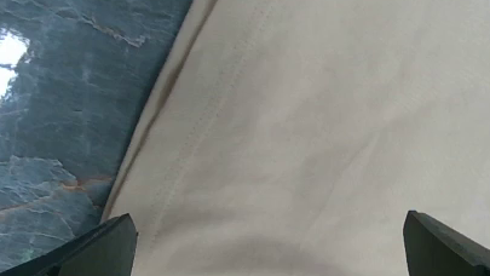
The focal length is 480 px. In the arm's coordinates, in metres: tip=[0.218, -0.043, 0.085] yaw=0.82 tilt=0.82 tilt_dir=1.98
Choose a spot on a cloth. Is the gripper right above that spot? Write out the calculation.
Cloth: at (399, 44)
Going straight down, the gripper lands at: (204, 186)
Error right in the picture ≈ 0.106 m
Error up in the picture ≈ 0.067 m
Picture right, in the arm's axes = (cos(yaw), sin(yaw)) = (cos(0.82), sin(0.82)) = (0.682, 0.731)
Picture up, in the arm's axes = (-sin(yaw), cos(yaw)) = (-0.731, 0.682)
Move = error right × picture right + error up × picture up = 0.106 × (0.682, 0.731) + 0.067 × (-0.731, 0.682) = (0.023, 0.123) m
Goal = tip + move = (0.218, -0.043) + (0.023, 0.123) = (0.241, 0.080) m
Length of the move = √(0.023² + 0.123²) = 0.125 m
Lined up (within 0.02 m)? 0.125 ≥ 0.02, so no
